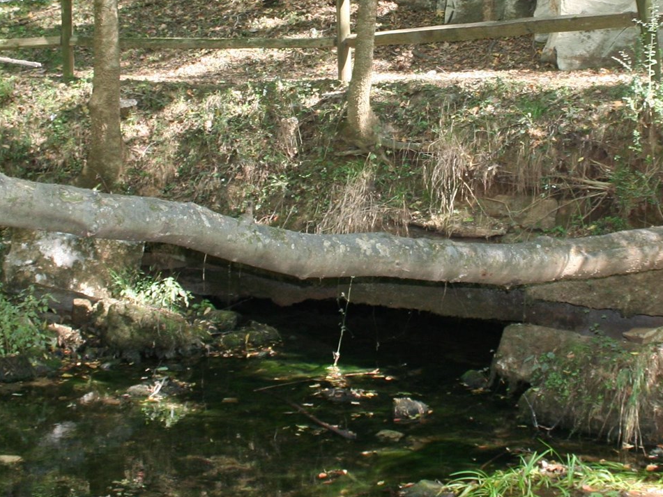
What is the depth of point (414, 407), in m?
7.074
